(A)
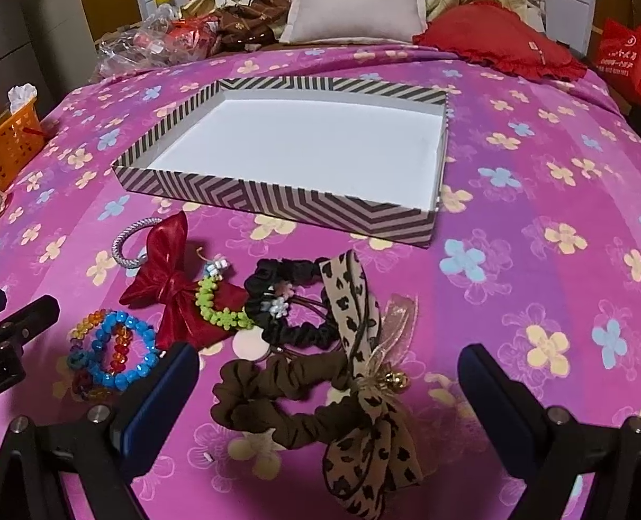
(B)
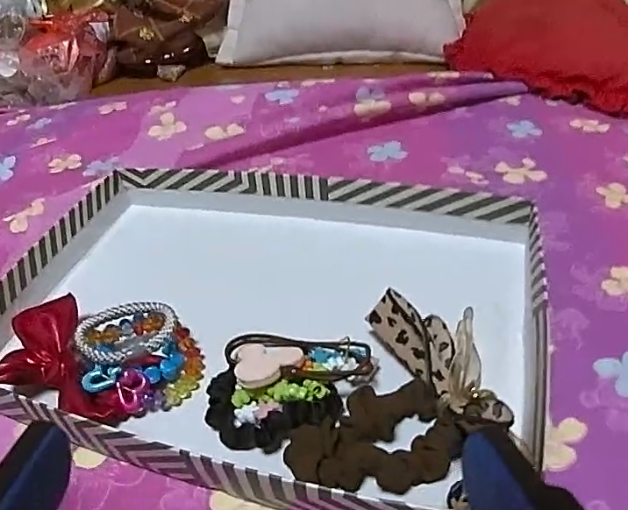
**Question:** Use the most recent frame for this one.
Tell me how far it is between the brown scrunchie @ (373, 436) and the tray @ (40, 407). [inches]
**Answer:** In the real scene, the brown scrunchie @ (373, 436) and the tray @ (40, 407) are separated by 6.4 inches, point to point.

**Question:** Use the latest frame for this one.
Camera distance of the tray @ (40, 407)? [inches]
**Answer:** The distance from the camera to the tray @ (40, 407) is 9.1 inches.

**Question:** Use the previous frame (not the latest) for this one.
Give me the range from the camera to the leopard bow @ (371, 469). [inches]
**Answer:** Measured from the camera, the leopard bow @ (371, 469) is 4.3 inches away.

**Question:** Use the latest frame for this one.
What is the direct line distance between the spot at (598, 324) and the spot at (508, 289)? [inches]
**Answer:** The spot at (598, 324) and the spot at (508, 289) are 2.5 inches apart.

